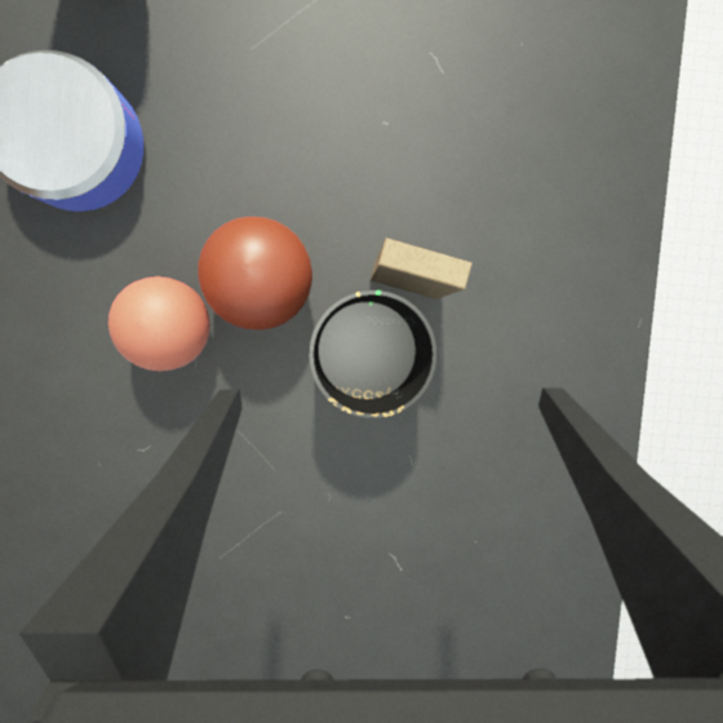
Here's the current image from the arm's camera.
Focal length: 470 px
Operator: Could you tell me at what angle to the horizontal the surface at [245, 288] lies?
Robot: 21 deg
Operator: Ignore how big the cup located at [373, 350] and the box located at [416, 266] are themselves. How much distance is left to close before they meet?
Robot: 0.4 inches
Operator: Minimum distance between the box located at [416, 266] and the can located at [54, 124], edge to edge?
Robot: 6.4 inches
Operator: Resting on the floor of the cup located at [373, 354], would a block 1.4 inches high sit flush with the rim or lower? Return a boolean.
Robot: true
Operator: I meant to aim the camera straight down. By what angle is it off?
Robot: 4 deg
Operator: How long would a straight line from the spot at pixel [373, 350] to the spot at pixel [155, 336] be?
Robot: 5.4 inches
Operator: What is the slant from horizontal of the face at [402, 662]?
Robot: 0 deg
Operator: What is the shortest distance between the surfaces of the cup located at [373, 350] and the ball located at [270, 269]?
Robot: 0.6 inches
